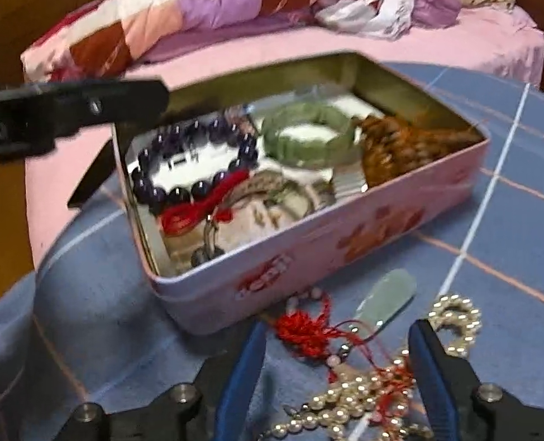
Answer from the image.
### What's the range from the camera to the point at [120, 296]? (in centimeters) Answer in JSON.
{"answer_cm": 16.0}

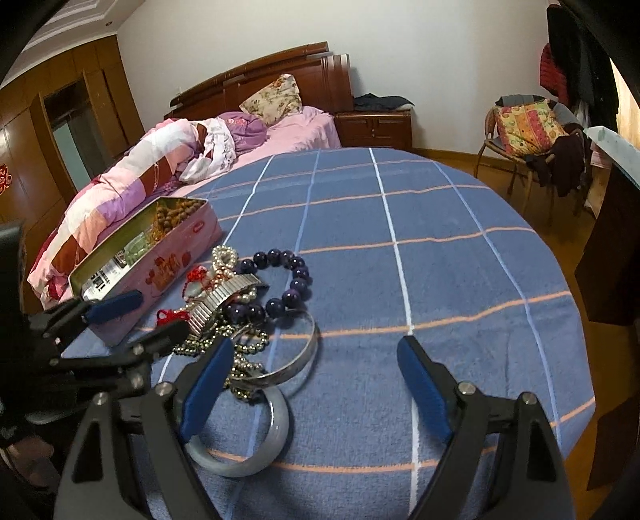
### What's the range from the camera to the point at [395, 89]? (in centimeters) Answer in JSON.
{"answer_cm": 142.0}

